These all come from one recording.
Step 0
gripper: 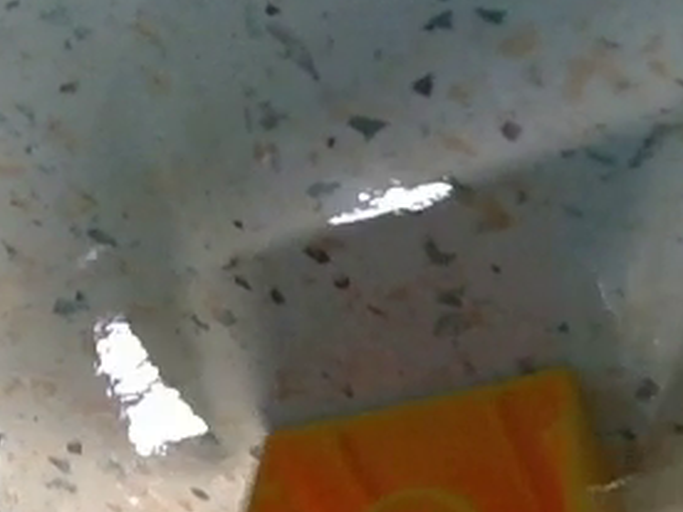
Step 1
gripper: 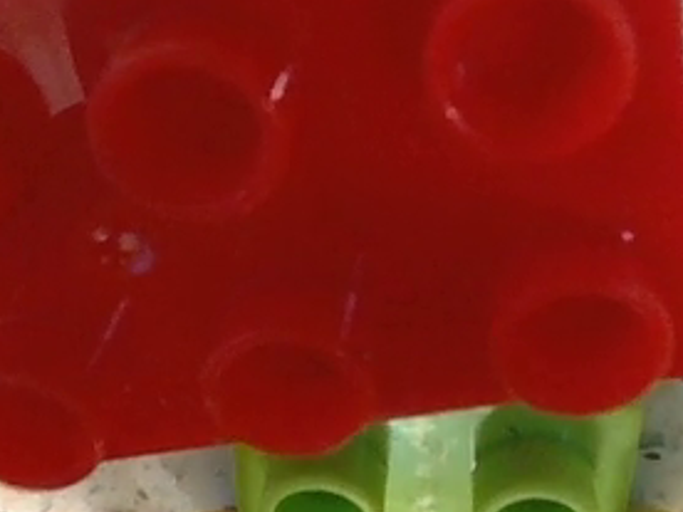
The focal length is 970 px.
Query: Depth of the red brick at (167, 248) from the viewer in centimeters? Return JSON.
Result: {"value_cm": 5.5}
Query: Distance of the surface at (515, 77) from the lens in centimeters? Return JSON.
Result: {"value_cm": 4.4}
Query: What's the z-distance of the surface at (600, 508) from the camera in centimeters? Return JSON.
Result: {"value_cm": 7.2}
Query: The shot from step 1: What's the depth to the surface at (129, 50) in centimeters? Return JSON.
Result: {"value_cm": 4.5}
